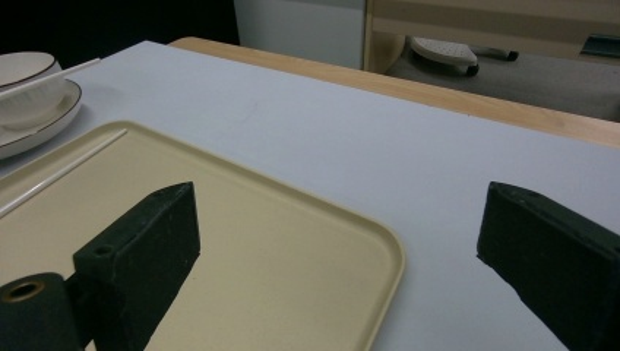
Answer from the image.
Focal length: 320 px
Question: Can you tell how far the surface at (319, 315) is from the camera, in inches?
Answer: 8.2

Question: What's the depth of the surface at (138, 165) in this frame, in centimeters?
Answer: 33.3

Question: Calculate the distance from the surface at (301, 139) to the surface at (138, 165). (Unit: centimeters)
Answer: 17.6

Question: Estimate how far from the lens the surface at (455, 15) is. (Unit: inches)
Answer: 47.3

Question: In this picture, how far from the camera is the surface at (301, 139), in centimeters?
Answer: 35.5

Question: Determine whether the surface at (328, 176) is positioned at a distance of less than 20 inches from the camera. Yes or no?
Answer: Yes.

